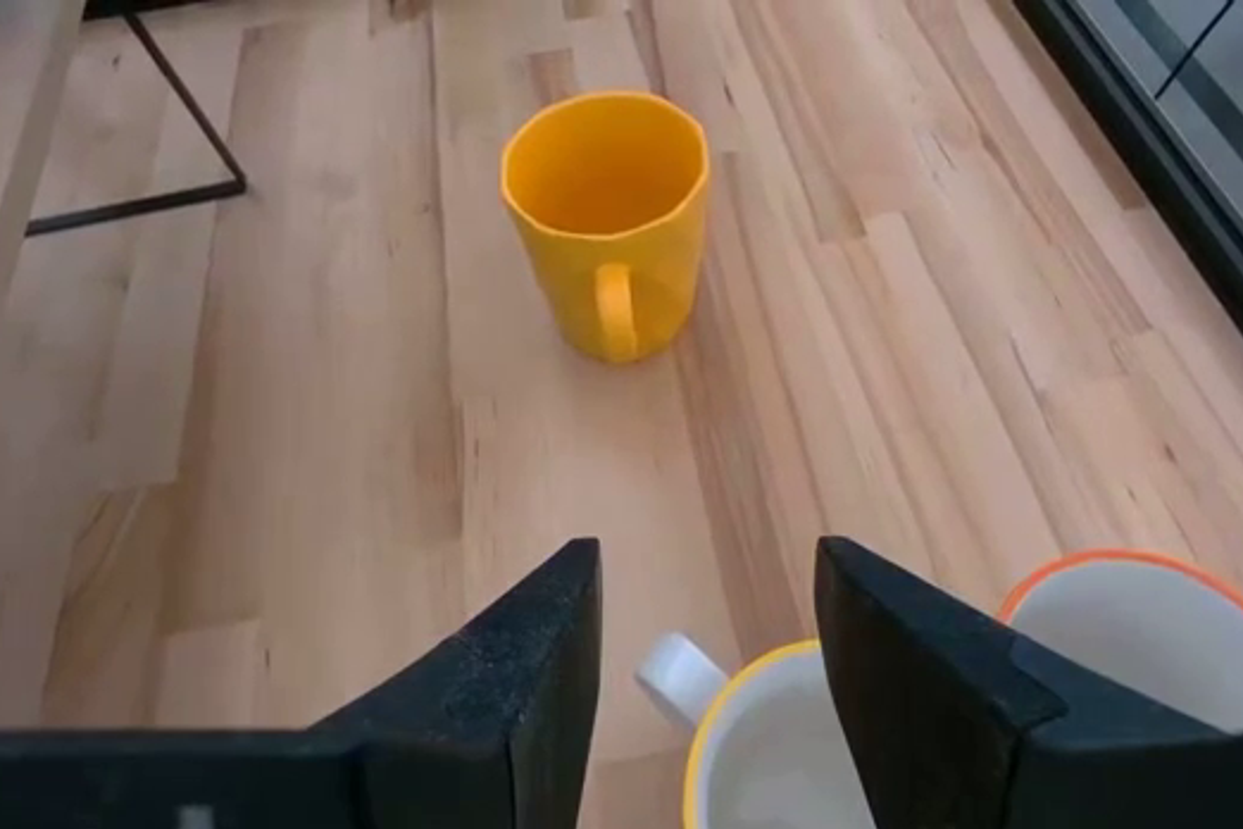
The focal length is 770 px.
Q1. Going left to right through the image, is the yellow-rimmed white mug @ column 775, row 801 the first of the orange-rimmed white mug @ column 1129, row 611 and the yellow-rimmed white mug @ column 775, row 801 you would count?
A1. yes

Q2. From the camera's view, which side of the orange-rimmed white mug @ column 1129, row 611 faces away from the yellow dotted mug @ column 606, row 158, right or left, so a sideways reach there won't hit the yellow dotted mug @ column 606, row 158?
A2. right

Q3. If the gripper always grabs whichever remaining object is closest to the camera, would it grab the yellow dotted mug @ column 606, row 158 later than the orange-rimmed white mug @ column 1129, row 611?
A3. yes

